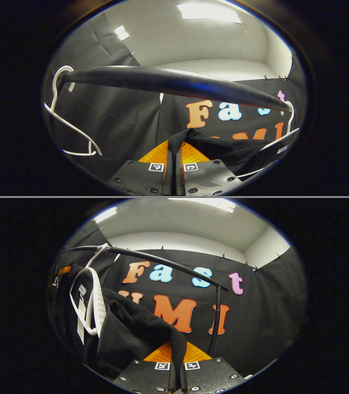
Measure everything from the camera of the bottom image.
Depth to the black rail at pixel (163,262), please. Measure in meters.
Around 0.204 meters.
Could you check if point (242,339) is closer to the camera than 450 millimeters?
nope
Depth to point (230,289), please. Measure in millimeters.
Its depth is about 703 millimeters.
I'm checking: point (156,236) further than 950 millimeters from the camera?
yep
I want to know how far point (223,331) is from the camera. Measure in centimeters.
Roughly 63.6 centimeters from the viewpoint.
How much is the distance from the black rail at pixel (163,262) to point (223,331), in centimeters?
Close to 76.9 centimeters.
